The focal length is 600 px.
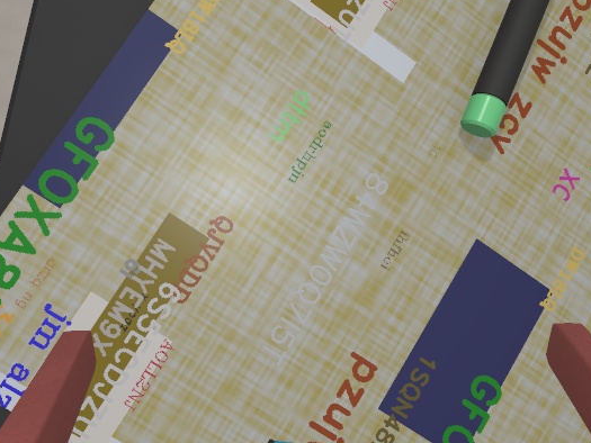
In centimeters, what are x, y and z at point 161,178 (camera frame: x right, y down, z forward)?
(-4.6, -1.5, 20.4)

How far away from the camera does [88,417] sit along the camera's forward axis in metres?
0.197

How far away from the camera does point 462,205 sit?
0.229 meters

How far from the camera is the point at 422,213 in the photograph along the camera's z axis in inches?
8.86

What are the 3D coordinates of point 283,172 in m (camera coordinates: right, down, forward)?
(-0.004, -0.017, 0.213)

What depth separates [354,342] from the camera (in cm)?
21.8

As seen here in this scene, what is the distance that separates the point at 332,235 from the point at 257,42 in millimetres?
74

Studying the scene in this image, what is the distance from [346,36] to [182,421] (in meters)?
0.147

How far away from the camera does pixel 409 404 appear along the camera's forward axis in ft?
0.729

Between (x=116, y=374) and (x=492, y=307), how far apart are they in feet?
0.454

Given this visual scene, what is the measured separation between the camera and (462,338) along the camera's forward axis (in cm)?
22.8

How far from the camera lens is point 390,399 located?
22.1cm

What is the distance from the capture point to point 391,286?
0.222 metres

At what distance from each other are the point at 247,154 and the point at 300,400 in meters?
0.088
